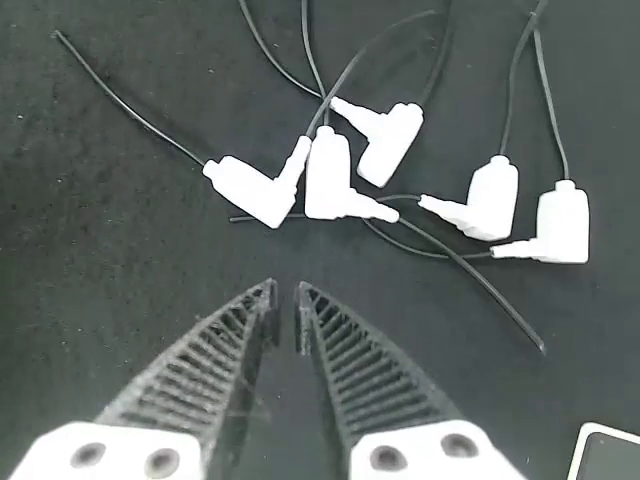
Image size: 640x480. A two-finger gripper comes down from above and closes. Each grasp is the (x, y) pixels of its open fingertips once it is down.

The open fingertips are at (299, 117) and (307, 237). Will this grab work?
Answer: Yes

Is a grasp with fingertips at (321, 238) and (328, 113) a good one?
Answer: Yes

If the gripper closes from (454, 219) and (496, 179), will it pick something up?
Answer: No

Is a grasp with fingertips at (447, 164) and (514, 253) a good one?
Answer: No

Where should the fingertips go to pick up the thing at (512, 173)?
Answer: [[426, 237], [524, 176]]

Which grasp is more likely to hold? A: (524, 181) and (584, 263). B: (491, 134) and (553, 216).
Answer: A

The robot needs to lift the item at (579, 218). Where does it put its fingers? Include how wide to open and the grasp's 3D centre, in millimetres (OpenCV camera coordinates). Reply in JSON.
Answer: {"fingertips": [[530, 176], [551, 280]], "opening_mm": 73, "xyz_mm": [155, -3, 313]}

